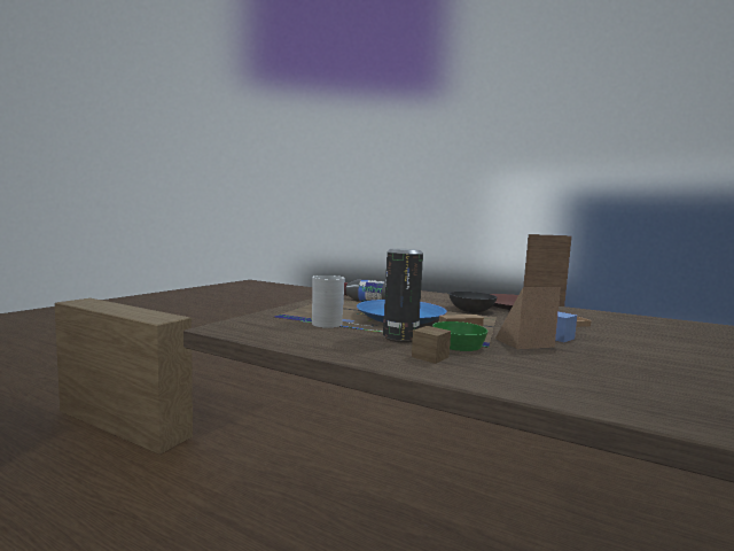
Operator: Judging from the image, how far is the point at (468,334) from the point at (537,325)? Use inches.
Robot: 3.9 in
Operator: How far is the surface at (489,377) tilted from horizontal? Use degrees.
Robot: 0°
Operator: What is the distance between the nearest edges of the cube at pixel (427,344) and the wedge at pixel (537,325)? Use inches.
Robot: 4.7 in
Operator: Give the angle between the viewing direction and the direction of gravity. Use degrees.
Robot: 83°
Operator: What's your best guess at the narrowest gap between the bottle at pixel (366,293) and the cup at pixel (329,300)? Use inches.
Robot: 7.1 in
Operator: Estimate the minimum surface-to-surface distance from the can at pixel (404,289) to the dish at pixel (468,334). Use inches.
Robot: 0.8 in
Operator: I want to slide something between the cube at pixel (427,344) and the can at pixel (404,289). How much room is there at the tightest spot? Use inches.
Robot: 1.4 in
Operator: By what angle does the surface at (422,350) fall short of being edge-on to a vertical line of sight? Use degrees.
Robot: 0°
